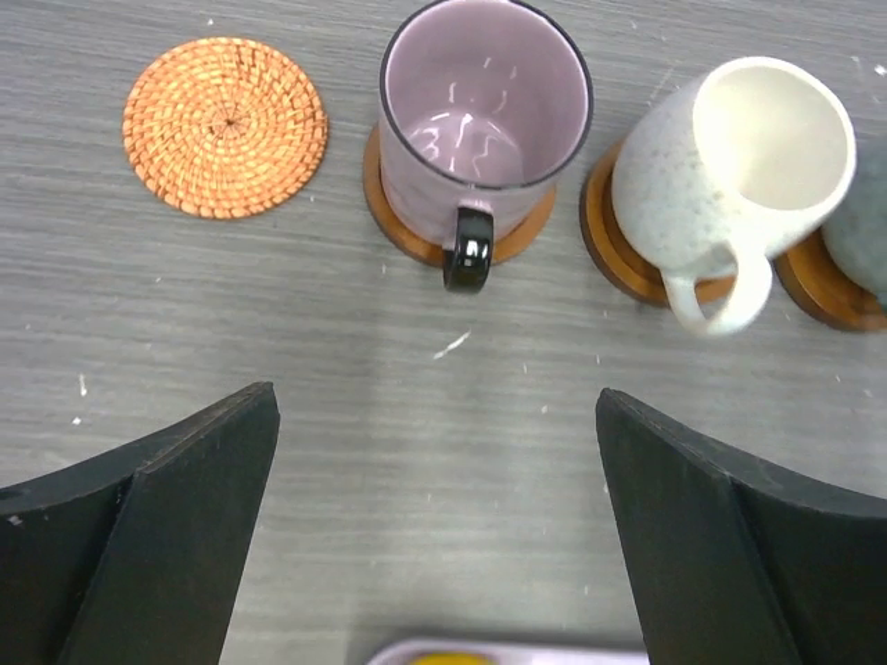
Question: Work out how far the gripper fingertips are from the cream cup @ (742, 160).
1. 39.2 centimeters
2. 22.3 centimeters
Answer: 2

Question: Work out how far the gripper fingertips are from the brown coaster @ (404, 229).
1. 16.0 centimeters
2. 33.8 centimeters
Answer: 1

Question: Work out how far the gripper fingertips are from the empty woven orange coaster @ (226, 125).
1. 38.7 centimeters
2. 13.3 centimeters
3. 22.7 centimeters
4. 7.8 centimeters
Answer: 3

